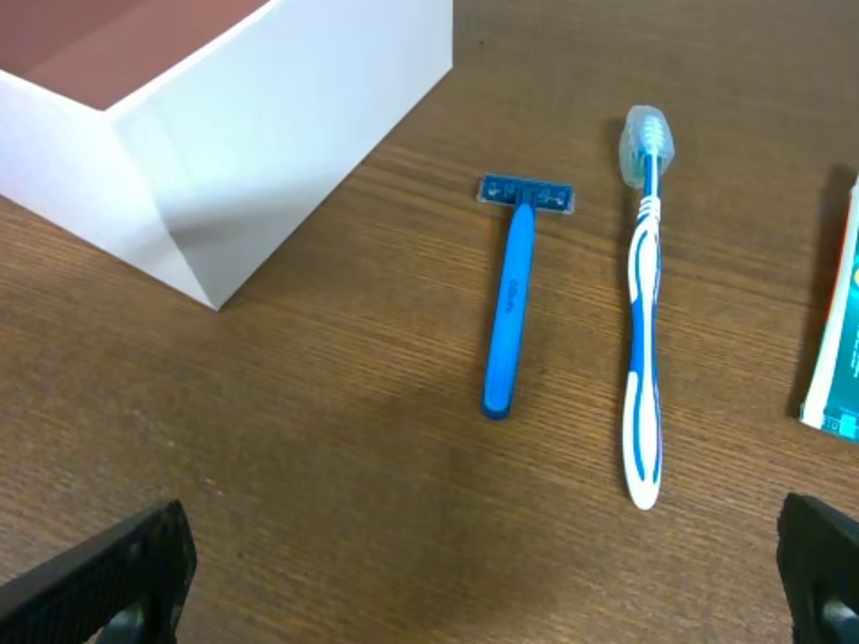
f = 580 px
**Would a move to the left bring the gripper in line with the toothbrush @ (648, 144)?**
No.

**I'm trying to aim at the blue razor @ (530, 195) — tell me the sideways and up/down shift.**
Right 2.5 centimeters and up 1.4 centimeters.

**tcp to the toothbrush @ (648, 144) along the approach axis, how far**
~20.0 centimeters.

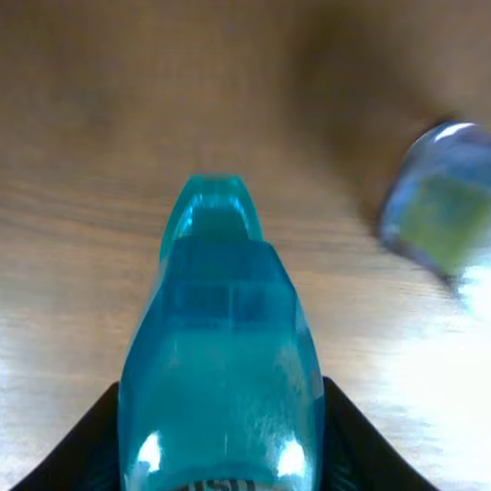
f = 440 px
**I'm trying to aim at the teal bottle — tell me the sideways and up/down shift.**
Left 0.0 centimeters and up 2.4 centimeters.

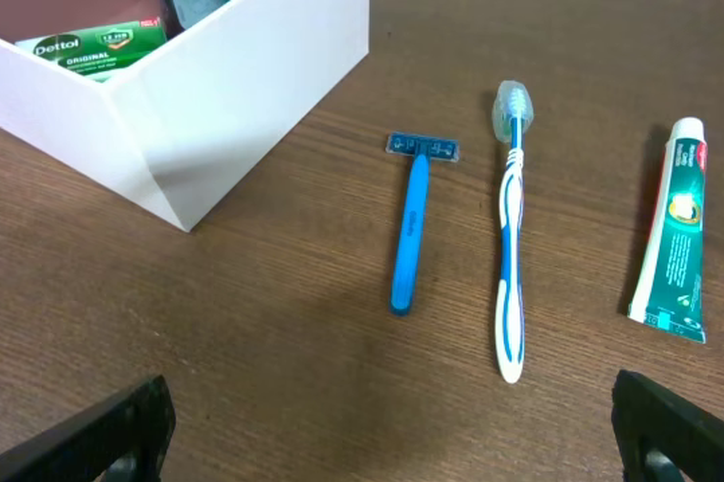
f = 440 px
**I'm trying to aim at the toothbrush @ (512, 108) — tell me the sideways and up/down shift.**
Right 7.8 centimeters and up 3.5 centimeters.

